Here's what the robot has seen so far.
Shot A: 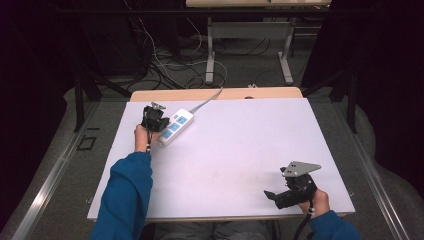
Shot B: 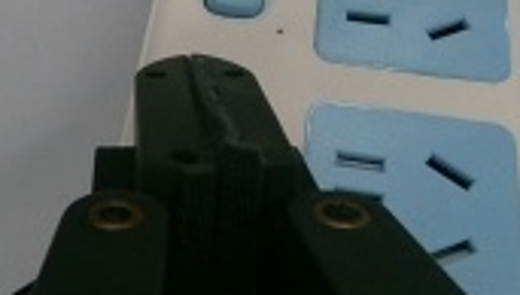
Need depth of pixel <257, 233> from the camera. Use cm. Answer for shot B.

The camera is 8.1cm from pixel <257, 233>.

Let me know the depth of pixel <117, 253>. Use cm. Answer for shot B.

6.6cm or so.

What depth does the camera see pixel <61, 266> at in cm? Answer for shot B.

The depth is 6.3cm.

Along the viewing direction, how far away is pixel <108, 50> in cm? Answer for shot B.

That's 15.5cm.

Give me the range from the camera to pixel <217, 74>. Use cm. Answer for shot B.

About 10.0cm.

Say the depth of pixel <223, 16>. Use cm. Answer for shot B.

12.7cm from the camera.

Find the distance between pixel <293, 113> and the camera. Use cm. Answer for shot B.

Roughly 11.9cm from the viewpoint.

